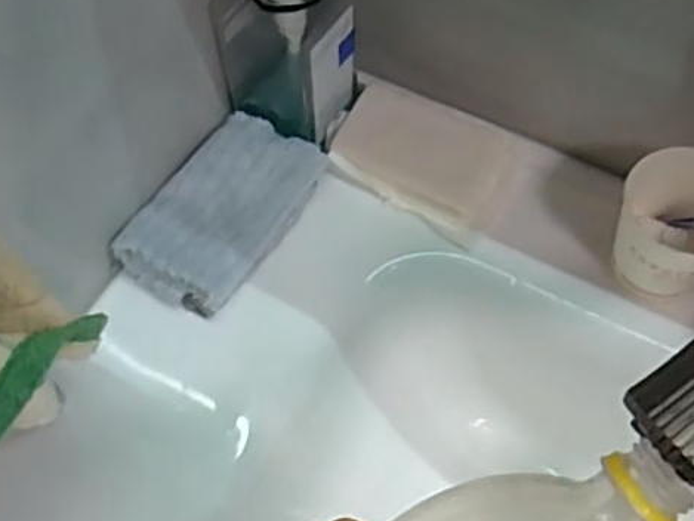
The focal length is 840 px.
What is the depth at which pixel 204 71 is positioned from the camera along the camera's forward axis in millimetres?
547

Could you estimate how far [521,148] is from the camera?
581mm

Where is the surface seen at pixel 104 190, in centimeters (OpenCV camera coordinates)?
(-14.7, -4.3, 50.8)

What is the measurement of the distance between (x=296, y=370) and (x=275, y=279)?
0.065 m

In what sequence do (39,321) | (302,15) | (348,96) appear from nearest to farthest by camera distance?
(39,321) < (302,15) < (348,96)

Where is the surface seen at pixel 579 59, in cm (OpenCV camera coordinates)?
(16.8, -14.5, 60.4)

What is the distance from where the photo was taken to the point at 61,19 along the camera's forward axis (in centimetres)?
40.8

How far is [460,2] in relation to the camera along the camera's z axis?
24.40 inches

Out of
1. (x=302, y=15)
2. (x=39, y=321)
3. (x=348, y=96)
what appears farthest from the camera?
(x=348, y=96)

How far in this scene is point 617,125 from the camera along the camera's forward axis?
0.595 m

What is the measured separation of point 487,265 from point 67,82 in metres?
0.292

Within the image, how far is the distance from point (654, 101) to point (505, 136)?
0.359 ft

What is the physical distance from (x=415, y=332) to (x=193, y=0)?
0.266m

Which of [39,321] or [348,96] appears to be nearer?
[39,321]

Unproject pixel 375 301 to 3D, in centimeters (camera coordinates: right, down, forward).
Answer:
(1.9, 2.8, 58.5)

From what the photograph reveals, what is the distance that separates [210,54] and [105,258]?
148mm

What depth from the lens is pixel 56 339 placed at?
35.4 cm

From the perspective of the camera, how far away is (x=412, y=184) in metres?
0.575

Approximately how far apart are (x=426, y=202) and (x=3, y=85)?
284mm

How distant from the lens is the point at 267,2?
1.669 ft

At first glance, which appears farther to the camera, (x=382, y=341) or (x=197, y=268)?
(x=382, y=341)

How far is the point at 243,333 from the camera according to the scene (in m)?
0.544
